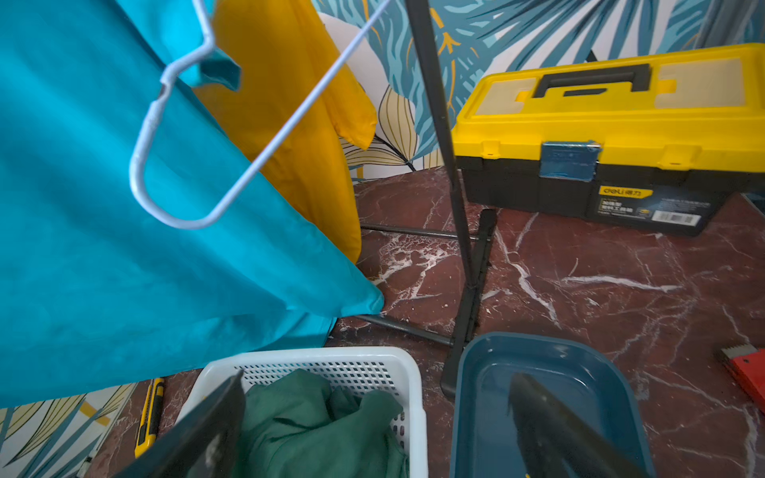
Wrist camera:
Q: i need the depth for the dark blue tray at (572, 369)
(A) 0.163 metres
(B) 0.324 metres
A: B
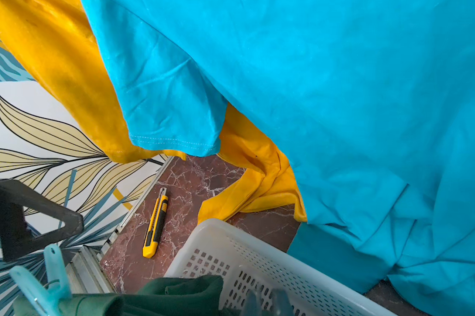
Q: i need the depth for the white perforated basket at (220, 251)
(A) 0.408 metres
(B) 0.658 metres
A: A
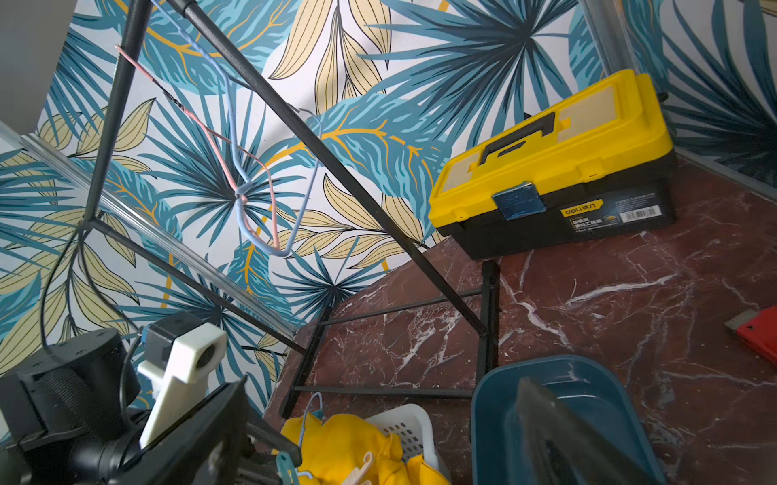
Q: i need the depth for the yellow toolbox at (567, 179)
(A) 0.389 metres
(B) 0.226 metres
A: A
